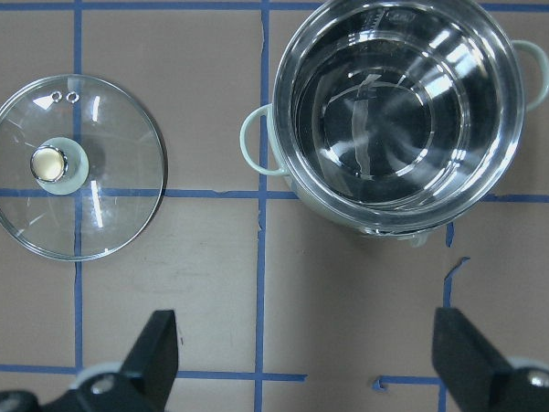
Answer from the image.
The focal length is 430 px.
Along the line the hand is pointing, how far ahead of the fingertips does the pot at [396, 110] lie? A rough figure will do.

14 inches forward.

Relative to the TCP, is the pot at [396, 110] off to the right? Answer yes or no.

yes

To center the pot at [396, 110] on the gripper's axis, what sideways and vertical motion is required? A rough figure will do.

5 inches right, then 4 inches up.

